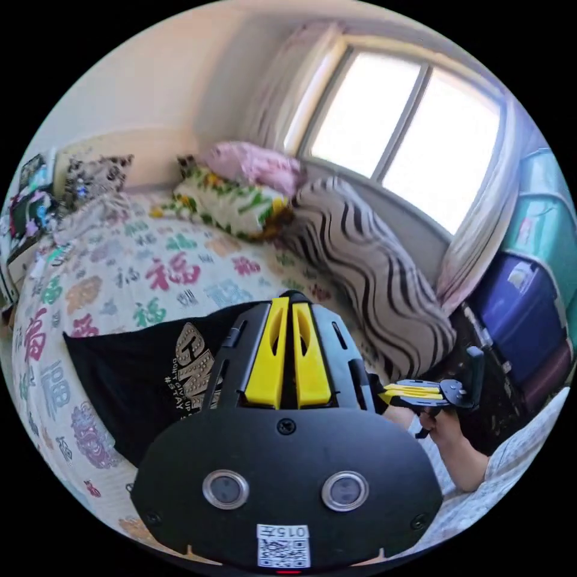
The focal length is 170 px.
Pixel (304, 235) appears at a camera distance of 113.5 cm.
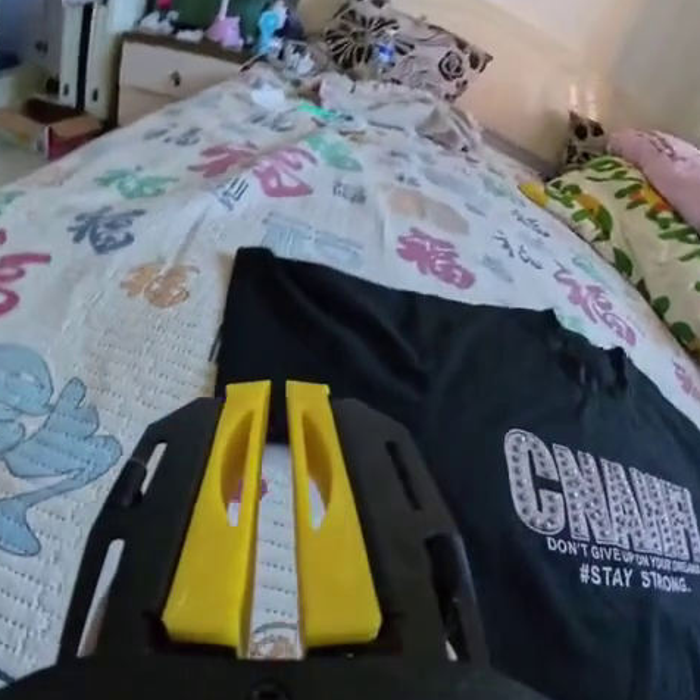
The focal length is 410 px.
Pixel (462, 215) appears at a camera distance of 96.7 cm.
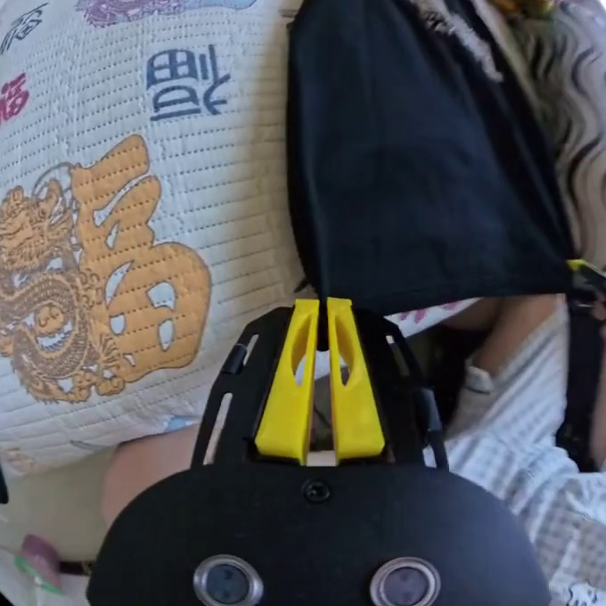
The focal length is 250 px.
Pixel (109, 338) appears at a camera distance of 17.9 cm.
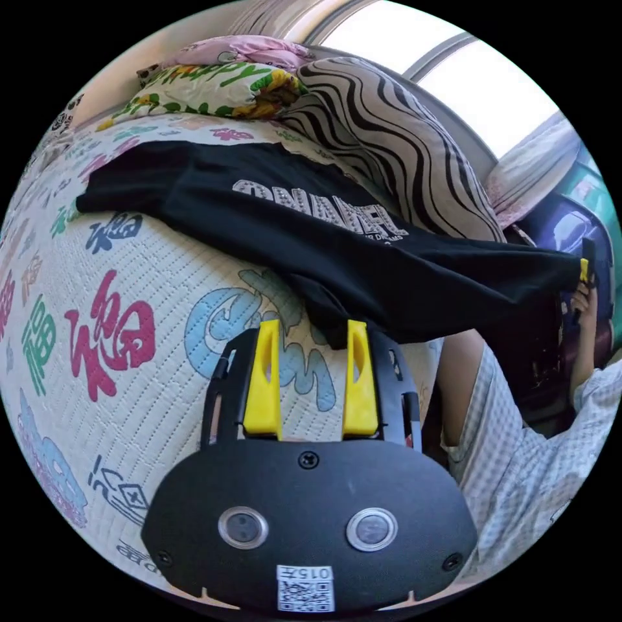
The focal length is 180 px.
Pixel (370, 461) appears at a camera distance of 4.4 cm.
